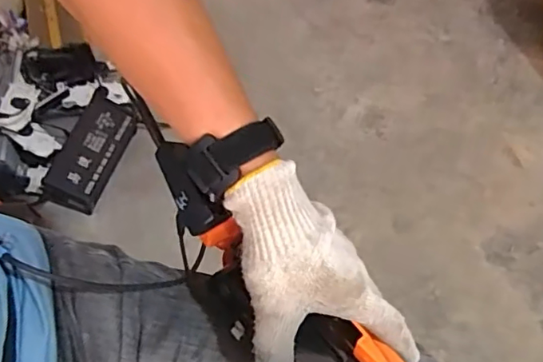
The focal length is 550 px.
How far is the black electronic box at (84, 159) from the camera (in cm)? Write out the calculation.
Opposite edges: (117, 104), (62, 206)
Actual size ≈ 21.8 cm
Size in pixels = √((117 - 62)² + (206 - 104)²) = 116 px
Distance from the camera = focal length × actual size / size in pixels = 550 × 21.8 / 116 = 103.4 cm
